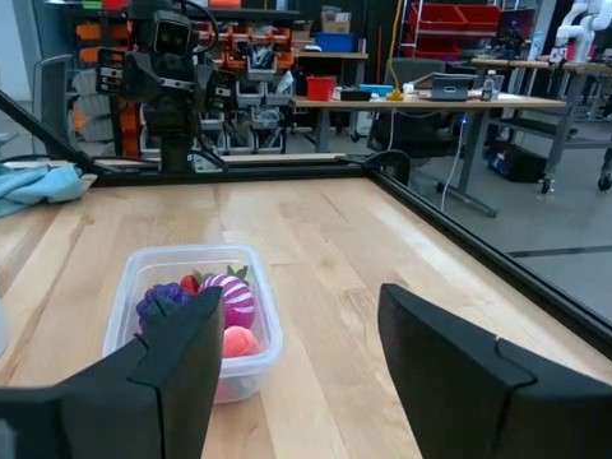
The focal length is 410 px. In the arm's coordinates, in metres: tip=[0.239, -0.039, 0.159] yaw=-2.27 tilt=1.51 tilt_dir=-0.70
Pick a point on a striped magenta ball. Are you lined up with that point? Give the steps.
Striped magenta ball: at (240, 301)
Where the gripper would land, going straight down: below the picture
Gap right in the picture: about -0.024 m
Gap up in the picture: about 0.192 m
Picture right, in the arm's axes = (cos(yaw), sin(yaw)) = (cos(-2.27), sin(-2.27)) = (-0.644, -0.765)
Picture up, in the arm's axes = (-sin(yaw), cos(yaw)) = (0.765, -0.644)
Move = gap right * picture right + gap up * picture up = -0.024 * (-0.644, -0.765) + 0.192 * (0.765, -0.644) = (0.162, -0.105) m
Target = tip + move = (0.239, -0.039) + (0.162, -0.105) = (0.401, -0.144) m
Distance to move = sqrt(0.162^2 + (-0.105)^2) = 0.193 m
Lined up (within 0.02 m)? 0.193 >= 0.02, so no
